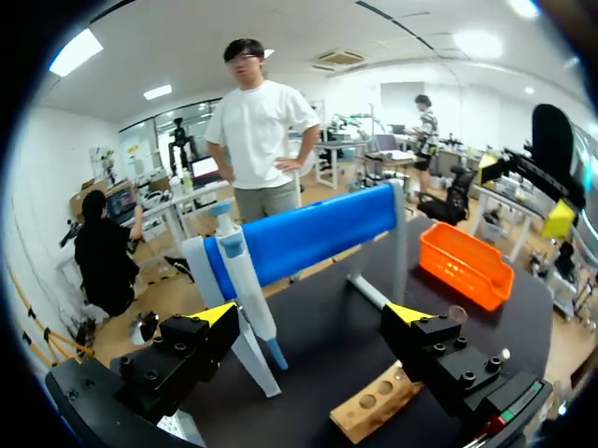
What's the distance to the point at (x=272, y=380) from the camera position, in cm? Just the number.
26.5

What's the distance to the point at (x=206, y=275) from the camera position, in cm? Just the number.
17.2

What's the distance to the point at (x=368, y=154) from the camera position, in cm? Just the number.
192.1

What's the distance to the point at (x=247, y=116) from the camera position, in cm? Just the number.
85.5

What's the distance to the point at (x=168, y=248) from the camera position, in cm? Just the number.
209.6

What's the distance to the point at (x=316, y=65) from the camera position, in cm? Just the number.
312.2

